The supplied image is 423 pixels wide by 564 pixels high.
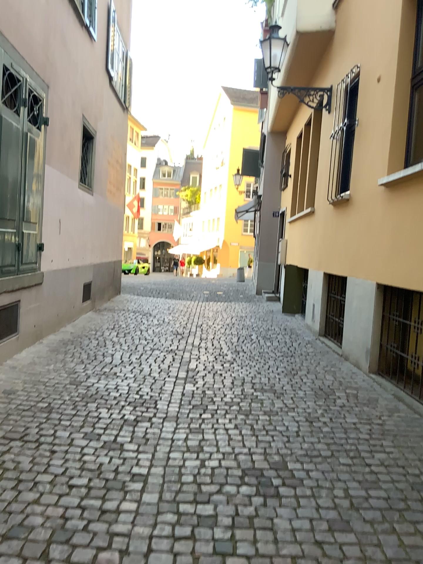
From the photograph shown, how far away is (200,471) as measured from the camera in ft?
8.84

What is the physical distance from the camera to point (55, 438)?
302 cm

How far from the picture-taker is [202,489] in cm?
250

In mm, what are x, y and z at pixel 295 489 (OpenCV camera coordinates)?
(457, 1153, 2523)

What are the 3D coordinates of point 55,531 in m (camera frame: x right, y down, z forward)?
(-0.69, 1.13, 2.06)

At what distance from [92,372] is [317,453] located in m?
2.36

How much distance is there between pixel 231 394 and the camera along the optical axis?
4102 mm

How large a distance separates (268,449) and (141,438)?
0.85 meters

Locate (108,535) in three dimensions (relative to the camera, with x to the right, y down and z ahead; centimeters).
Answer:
(-46, 115, 207)

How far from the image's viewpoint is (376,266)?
192 inches

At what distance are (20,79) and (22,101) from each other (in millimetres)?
219

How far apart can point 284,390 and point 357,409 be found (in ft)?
2.26

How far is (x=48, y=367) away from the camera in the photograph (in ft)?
14.6

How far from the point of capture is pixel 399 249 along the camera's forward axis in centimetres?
459

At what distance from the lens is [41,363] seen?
15.0 feet

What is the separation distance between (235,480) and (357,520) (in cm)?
66

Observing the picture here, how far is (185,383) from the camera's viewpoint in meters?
4.37
